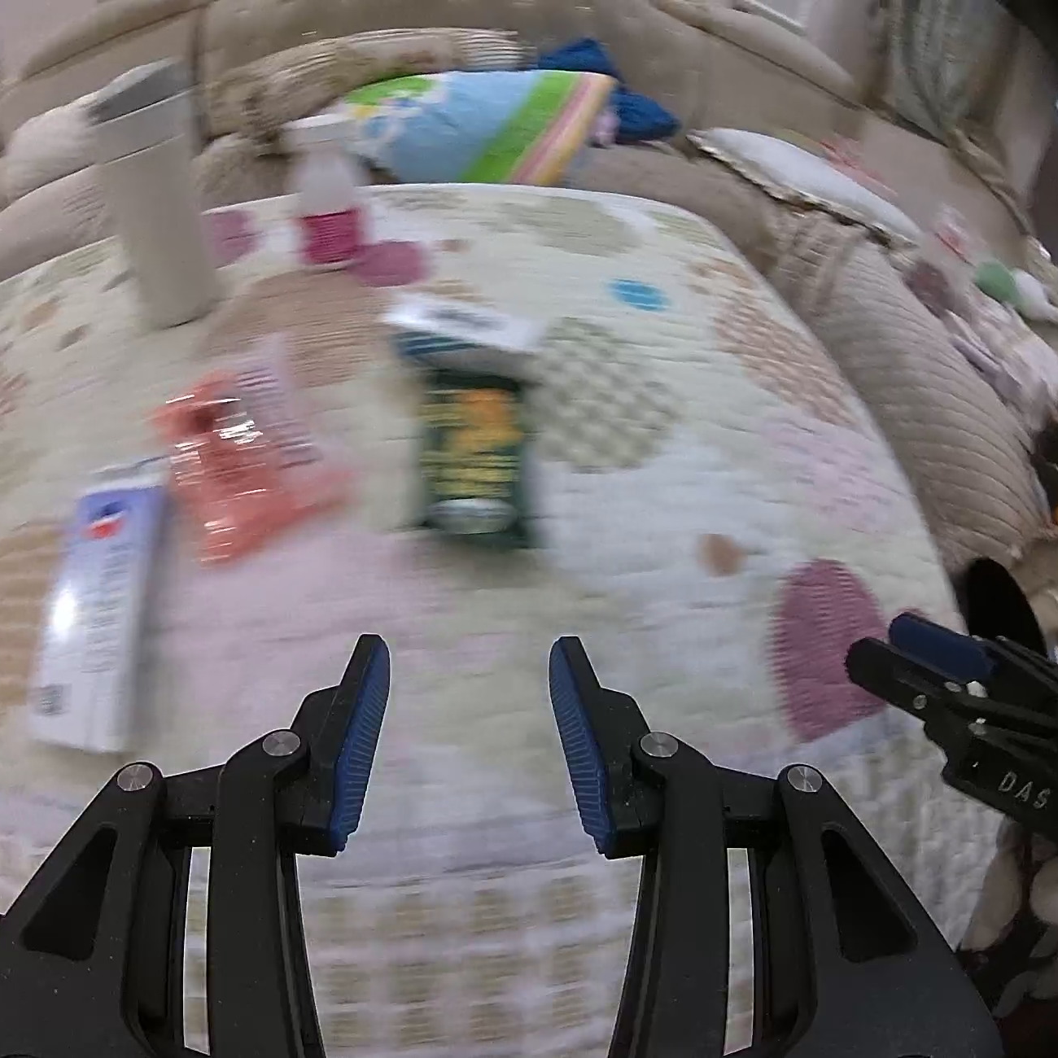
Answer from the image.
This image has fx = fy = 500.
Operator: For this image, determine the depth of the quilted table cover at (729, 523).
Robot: Maybe 8.4 inches.
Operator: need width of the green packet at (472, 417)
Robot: Somewhere near 1.7 inches.
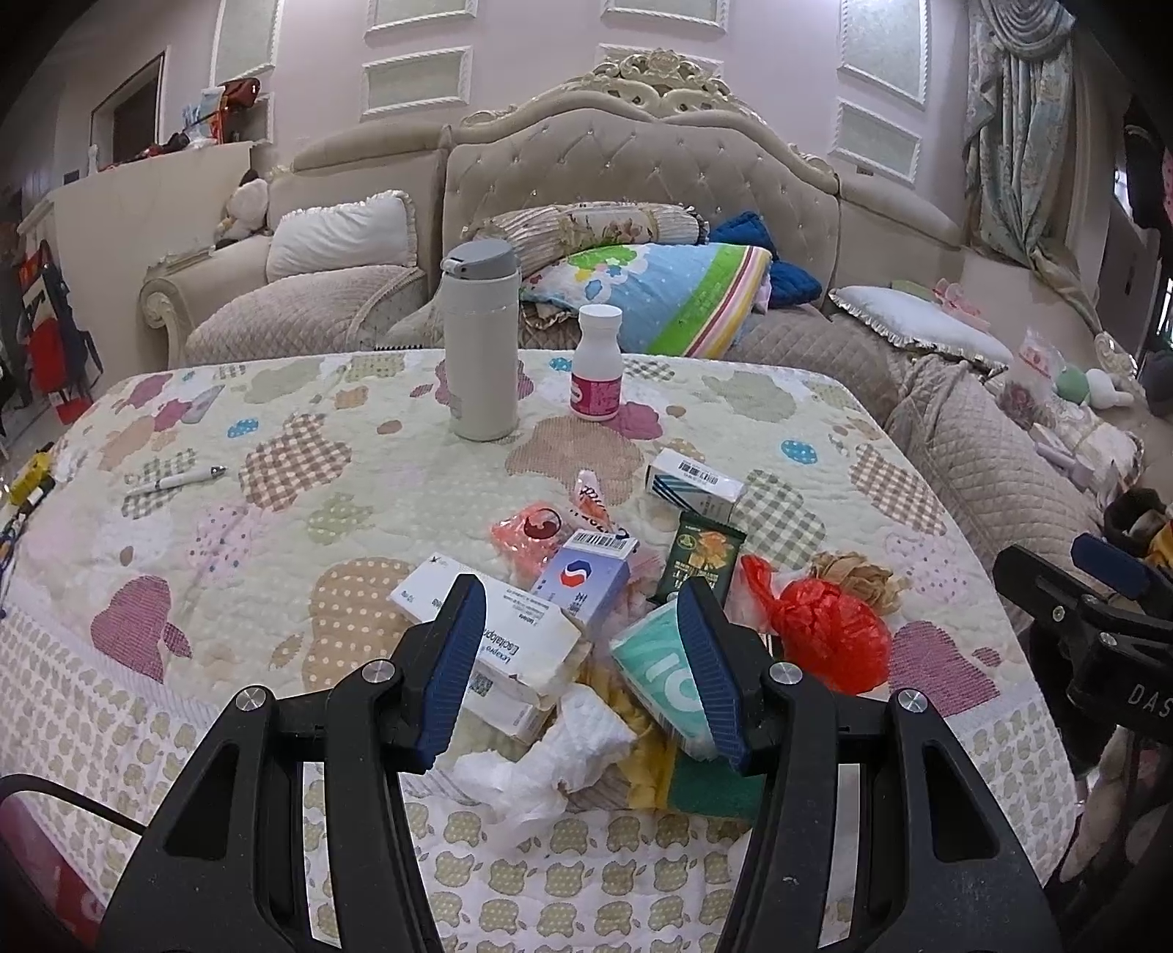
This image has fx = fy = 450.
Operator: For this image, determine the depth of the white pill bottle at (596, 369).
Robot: Maybe 16.0 inches.
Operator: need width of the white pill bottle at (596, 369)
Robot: Somewhere near 1.8 inches.
